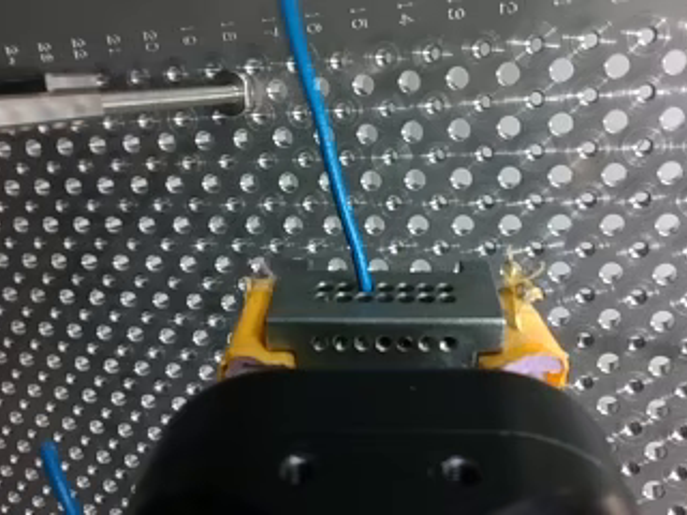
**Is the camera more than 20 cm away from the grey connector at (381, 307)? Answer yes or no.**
no

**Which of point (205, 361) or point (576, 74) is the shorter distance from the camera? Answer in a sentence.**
Point (576, 74) is nearer.

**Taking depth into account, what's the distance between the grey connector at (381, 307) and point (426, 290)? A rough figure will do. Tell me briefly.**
Best guess: 1 cm.

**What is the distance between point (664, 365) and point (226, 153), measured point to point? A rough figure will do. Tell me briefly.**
21 cm

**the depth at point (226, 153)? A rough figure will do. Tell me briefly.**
Estimated at 30 cm.

